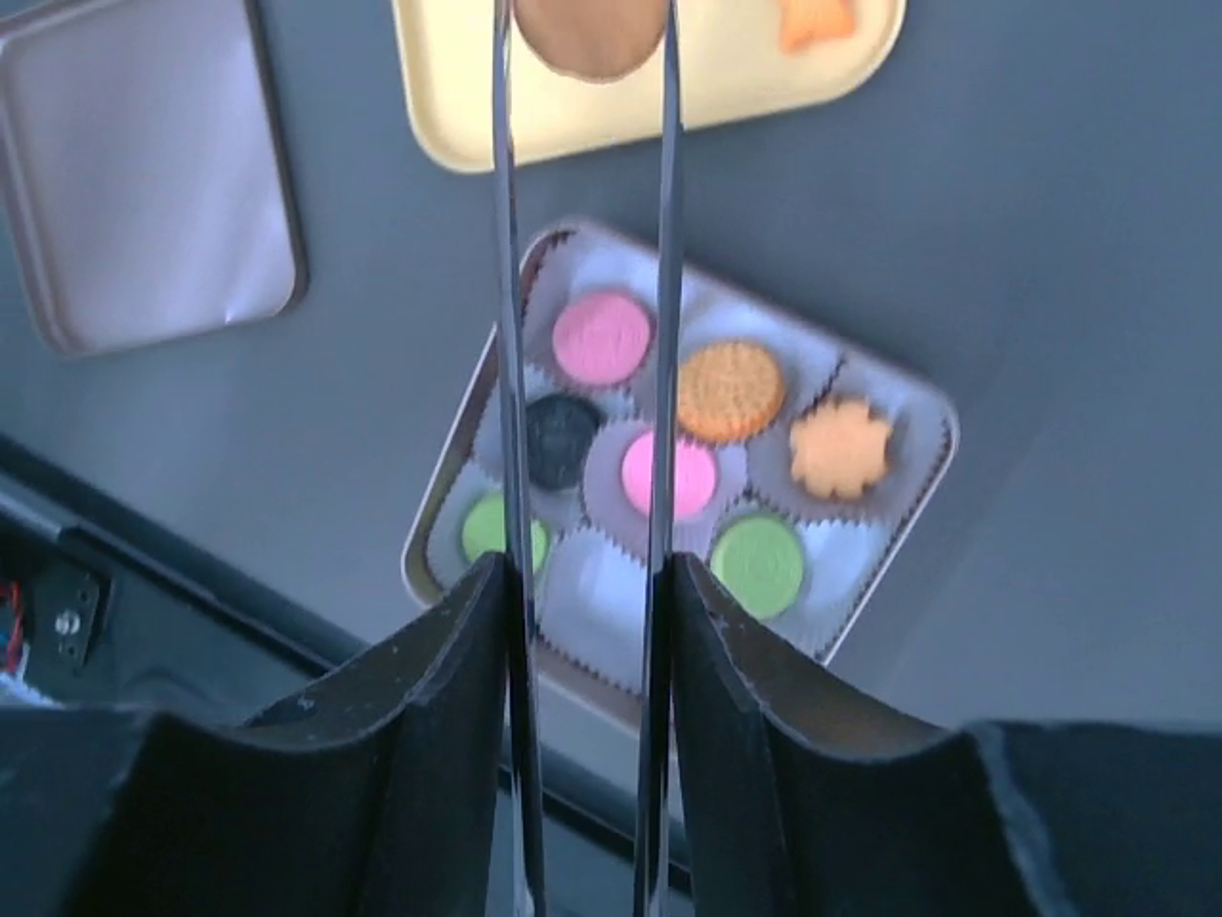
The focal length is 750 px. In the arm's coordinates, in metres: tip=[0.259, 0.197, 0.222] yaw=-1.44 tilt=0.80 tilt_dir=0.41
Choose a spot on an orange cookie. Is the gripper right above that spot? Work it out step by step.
Orange cookie: pixel (732, 383)
Going straight down, the gripper lands at: (712, 465)
Offset right in the picture: about 0.009 m
Offset up in the picture: about 0.035 m
Picture right, in the arm's axes = (cos(yaw), sin(yaw)) = (cos(-1.44), sin(-1.44)) = (0.130, -0.991)
Picture up, in the arm's axes = (-sin(yaw), cos(yaw)) = (0.991, 0.130)
Move = offset right * picture right + offset up * picture up = 0.009 * (0.130, -0.991) + 0.035 * (0.991, 0.130) = (0.036, -0.004) m
Target = tip + move = (0.259, 0.197) + (0.036, -0.004) = (0.295, 0.193) m
Length of the move = sqrt(0.036^2 + (-0.004)^2) = 0.036 m
Lined up (within 0.02 m)? 0.036 >= 0.02, so no
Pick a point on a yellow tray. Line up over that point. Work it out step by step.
Yellow tray: pixel (739, 77)
Going straight down, the gripper lands at: (712, 465)
Offset right in the picture: about 0.007 m
Offset up in the picture: about 0.167 m
Picture right, in the arm's axes = (cos(yaw), sin(yaw)) = (cos(-1.44), sin(-1.44)) = (0.130, -0.991)
Picture up, in the arm's axes = (-sin(yaw), cos(yaw)) = (0.991, 0.130)
Move = offset right * picture right + offset up * picture up = 0.007 * (0.130, -0.991) + 0.167 * (0.991, 0.130) = (0.166, 0.015) m
Target = tip + move = (0.259, 0.197) + (0.166, 0.015) = (0.425, 0.212) m
Length of the move = sqrt(0.166^2 + 0.015^2) = 0.167 m
Lined up to begin with (within 0.02 m)? 0.167 >= 0.02, so no
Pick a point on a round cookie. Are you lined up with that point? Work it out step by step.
Round cookie: pixel (757, 562)
Going straight down, the gripper lands at: (712, 465)
Offset right in the picture: about 0.021 m
Offset up in the picture: about -0.043 m
Picture right, in the arm's axes = (cos(yaw), sin(yaw)) = (cos(-1.44), sin(-1.44)) = (0.130, -0.991)
Picture up, in the arm's axes = (-sin(yaw), cos(yaw)) = (0.991, 0.130)
Move = offset right * picture right + offset up * picture up = 0.021 * (0.130, -0.991) + (-0.043) * (0.991, 0.130) = (-0.040, -0.026) m
Target = tip + move = (0.259, 0.197) + (-0.040, -0.026) = (0.219, 0.171) m
Length of the move = sqrt((-0.040)^2 + (-0.026)^2) = 0.048 m
Lined up (within 0.02 m)? 0.048 >= 0.02, so no
